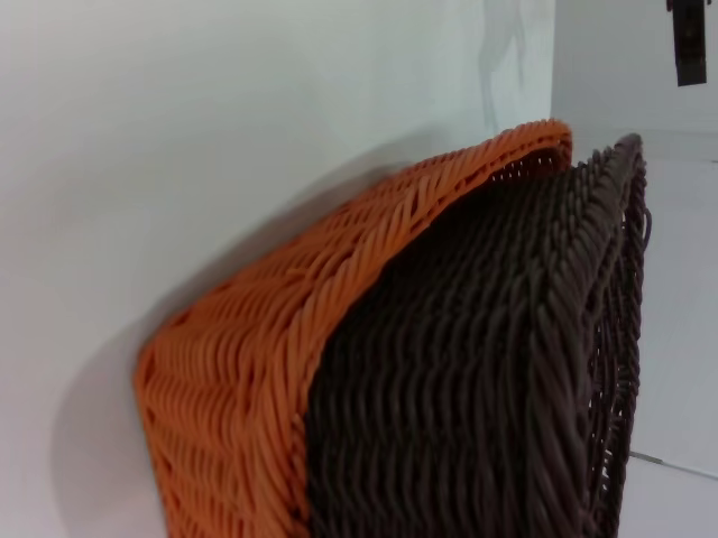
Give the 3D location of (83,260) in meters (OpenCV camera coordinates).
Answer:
(-0.094, -0.003, 0.227)

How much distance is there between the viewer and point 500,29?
518 millimetres

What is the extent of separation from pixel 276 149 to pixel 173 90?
66 millimetres

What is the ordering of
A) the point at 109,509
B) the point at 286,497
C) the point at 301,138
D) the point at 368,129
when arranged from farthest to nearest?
the point at 368,129, the point at 301,138, the point at 109,509, the point at 286,497

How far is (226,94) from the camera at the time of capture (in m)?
0.271

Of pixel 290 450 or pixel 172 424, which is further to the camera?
pixel 172 424

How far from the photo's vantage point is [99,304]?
0.770 feet

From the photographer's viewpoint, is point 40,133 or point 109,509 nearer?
point 40,133

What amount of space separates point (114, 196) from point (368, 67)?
176 millimetres

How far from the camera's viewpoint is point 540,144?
1.120ft

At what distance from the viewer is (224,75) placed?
27.0cm

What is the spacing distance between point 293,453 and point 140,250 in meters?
0.107

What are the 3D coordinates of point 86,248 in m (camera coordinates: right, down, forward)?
(-0.093, -0.007, 0.227)

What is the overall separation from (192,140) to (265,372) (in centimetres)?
11.2

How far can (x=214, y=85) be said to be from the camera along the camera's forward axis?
0.871ft

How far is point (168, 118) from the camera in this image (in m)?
0.248

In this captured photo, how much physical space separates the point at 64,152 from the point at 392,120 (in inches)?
8.55

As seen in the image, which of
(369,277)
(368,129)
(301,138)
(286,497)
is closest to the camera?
(286,497)

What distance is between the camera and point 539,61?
0.612 metres

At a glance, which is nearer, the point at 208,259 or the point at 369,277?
the point at 369,277

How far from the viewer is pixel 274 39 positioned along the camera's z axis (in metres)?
0.292

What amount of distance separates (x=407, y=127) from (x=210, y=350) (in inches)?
9.54

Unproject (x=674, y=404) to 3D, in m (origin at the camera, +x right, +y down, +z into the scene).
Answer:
(0.322, 0.140, 0.717)
